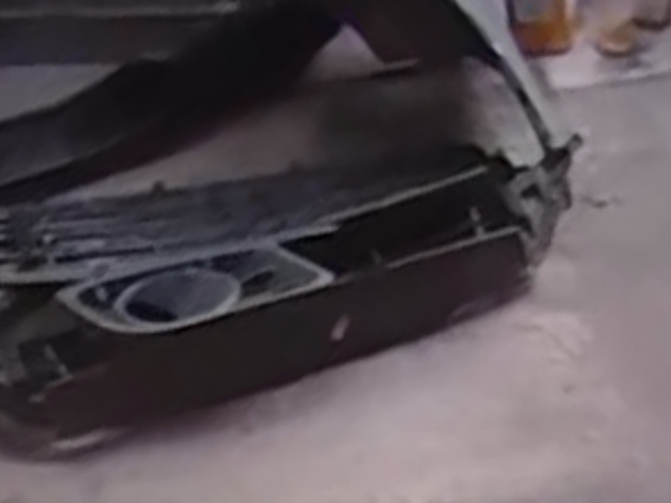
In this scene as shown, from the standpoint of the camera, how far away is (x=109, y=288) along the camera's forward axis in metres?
1.754

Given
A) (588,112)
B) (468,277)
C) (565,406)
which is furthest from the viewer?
(588,112)

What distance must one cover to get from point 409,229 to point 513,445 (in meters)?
0.364

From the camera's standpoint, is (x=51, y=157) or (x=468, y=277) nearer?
(x=468, y=277)

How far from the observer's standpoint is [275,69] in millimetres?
2347

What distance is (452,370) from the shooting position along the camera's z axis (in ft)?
5.786

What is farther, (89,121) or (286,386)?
(89,121)

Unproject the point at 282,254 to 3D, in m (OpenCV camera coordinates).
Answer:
(-0.064, 0.005, 1.766)

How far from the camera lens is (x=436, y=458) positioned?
5.490 ft

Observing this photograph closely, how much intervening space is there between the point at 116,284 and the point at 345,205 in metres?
0.334

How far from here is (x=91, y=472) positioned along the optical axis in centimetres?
169.2

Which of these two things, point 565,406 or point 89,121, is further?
point 89,121

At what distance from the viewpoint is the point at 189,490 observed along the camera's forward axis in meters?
1.667

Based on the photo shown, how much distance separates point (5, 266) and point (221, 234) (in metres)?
0.276

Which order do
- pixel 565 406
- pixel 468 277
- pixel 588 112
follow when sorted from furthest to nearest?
pixel 588 112
pixel 468 277
pixel 565 406

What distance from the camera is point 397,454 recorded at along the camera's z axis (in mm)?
1687

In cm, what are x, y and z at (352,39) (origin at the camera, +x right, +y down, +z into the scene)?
(2.8, -32.6, 225.8)

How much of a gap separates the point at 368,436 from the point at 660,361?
1.201 ft

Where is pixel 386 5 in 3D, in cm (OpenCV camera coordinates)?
(7.9, -37.1, 221.2)

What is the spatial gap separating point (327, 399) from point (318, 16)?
0.762 m

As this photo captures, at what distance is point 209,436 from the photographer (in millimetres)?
1733

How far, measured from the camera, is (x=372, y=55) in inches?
88.32

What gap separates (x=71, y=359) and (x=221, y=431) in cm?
19.5
